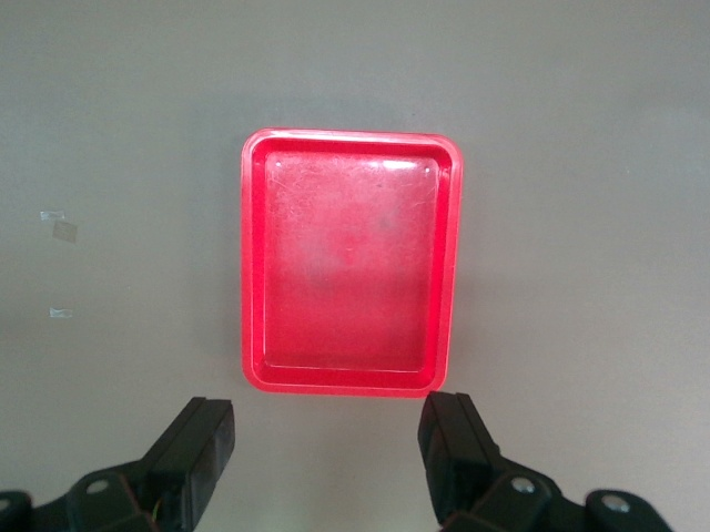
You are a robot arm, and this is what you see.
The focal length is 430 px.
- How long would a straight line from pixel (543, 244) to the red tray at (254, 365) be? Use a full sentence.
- The segment joining pixel (543, 244) and the red tray at (254, 365) has a length of 0.405 meters.
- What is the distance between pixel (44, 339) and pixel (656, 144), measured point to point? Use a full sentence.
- The vector from pixel (44, 339) to pixel (656, 144) has a length of 0.842 meters.
